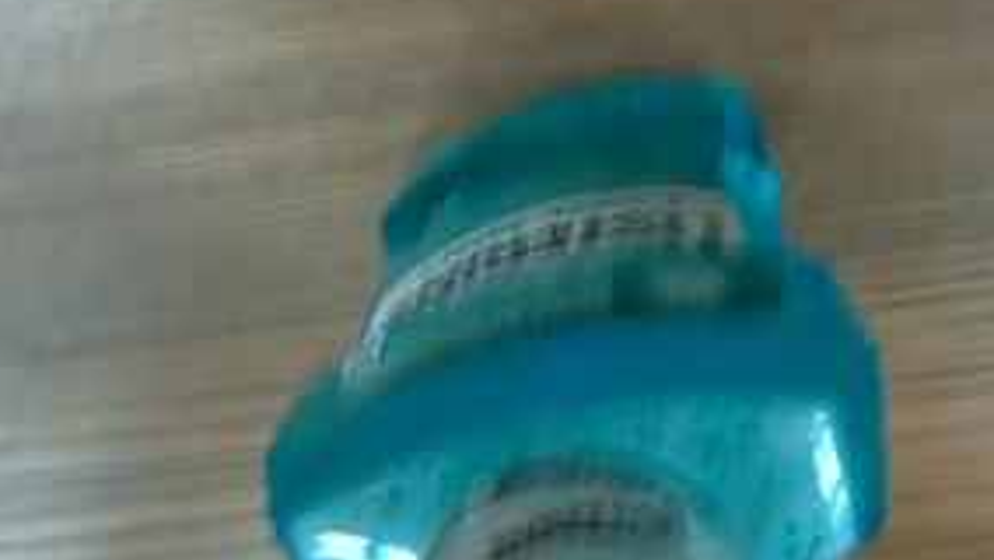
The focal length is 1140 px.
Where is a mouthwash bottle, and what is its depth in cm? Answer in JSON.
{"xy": [575, 463], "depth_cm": 12.2}
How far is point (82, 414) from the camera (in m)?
0.27
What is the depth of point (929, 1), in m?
0.23
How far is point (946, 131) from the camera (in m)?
0.24
